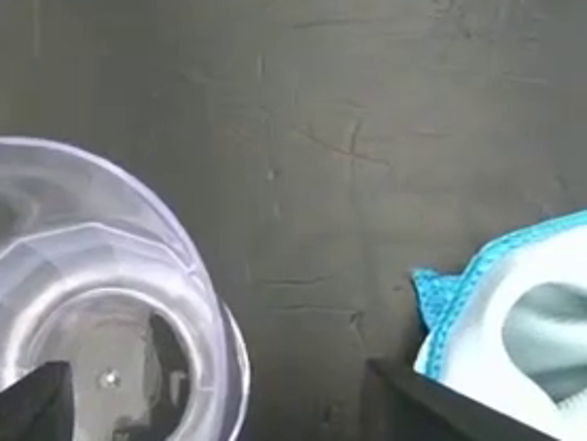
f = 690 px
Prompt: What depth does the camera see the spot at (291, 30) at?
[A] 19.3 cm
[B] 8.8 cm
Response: [A] 19.3 cm

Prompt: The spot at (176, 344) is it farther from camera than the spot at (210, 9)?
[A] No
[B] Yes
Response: [A] No

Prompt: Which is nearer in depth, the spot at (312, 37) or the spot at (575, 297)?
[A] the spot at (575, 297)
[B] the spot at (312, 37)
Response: [A] the spot at (575, 297)

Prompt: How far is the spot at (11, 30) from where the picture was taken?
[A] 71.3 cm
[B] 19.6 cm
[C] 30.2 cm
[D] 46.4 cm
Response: [B] 19.6 cm

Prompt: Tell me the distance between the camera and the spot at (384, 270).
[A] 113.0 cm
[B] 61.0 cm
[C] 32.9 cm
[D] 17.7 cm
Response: [D] 17.7 cm

